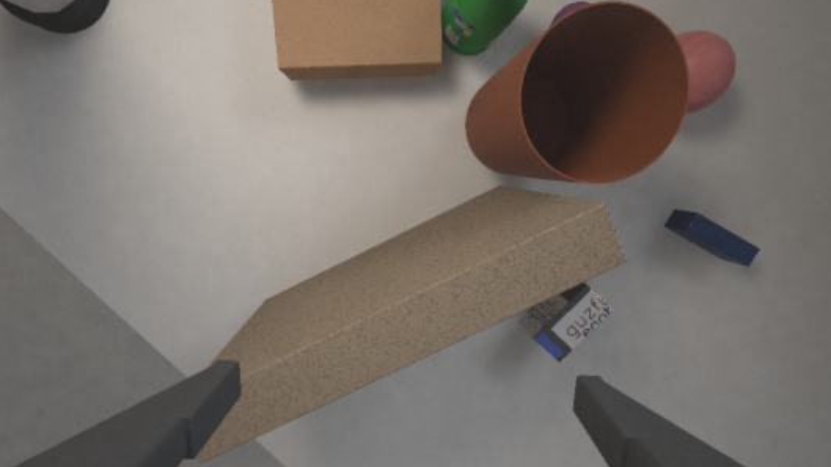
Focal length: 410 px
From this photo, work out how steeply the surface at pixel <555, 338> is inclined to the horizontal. ~0°
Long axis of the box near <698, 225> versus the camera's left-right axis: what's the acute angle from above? ~28°
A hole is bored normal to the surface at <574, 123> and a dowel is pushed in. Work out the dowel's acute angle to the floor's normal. ~88°
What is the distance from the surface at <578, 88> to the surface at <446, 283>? ~23 centimeters
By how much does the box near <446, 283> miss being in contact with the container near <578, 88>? ~1 centimeter
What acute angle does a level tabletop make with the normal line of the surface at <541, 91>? ~90°
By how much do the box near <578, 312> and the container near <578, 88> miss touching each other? ~11 centimeters
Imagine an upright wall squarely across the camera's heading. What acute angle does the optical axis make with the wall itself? ~10°
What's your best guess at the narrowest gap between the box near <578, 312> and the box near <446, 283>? ~8 centimeters
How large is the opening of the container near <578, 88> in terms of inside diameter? ~10 centimeters
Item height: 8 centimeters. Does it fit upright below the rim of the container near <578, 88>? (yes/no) yes
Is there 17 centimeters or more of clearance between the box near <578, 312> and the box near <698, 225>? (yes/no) no
